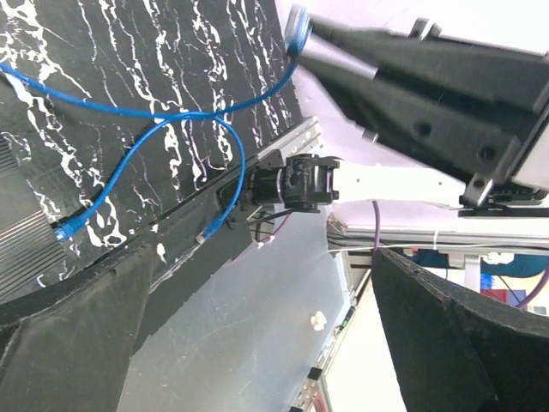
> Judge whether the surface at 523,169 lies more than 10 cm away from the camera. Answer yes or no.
Yes.
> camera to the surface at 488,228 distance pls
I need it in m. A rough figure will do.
0.78 m or so.
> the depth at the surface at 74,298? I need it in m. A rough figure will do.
The camera is 0.09 m from the surface at 74,298.
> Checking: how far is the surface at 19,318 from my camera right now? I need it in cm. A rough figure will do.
8 cm from the camera.
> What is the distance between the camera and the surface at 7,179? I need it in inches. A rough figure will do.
Approximately 12 in.
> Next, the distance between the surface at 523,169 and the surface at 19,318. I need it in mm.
Best guess: 219 mm.
